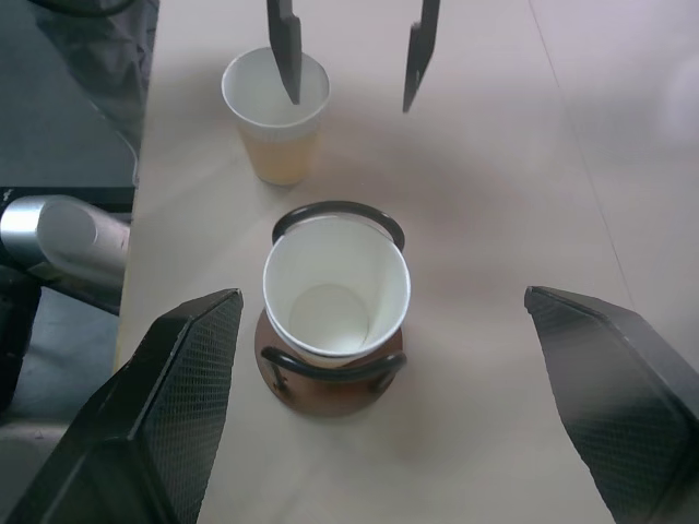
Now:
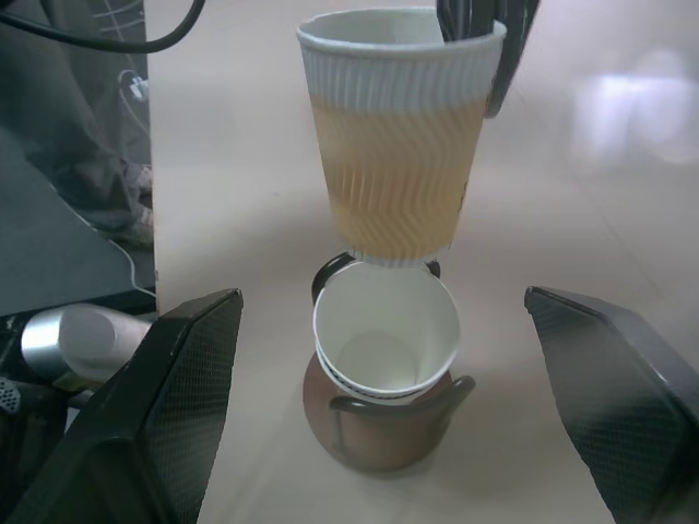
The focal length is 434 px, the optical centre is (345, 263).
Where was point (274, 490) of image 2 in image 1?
hidden
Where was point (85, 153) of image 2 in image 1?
[100, 31]
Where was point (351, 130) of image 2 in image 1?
moved
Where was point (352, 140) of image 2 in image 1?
moved
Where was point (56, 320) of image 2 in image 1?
[37, 208]
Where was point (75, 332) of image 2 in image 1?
[55, 224]
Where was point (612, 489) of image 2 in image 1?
on the gripper
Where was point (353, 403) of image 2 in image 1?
[289, 360]
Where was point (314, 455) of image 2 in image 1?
[253, 392]
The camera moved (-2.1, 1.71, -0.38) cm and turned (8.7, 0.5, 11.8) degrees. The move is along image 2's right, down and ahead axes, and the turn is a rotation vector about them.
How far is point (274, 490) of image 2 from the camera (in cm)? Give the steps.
In image 1: hidden, so can't triangulate
Estimated depth ≈ 26.9 cm
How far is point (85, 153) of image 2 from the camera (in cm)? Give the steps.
In image 1: (100, 31)
Lens distortion: small
With the camera's turn undone = (100, 31) rotated by (-8.7, -0.5, -11.8) degrees = (75, 160)
Parallax in x = 75 - 85 = -10 px
Pixels from centre = 75 - 345 = -270 px
Depth = (focal length * move right - pixels from centre * move ahead) / parallax = (434 * (-2.1) - (-270) * (-0.38)) / (-10) = (-911.4 - 102.6) / (-10) = -1014 / (-10) = 101.4 cm
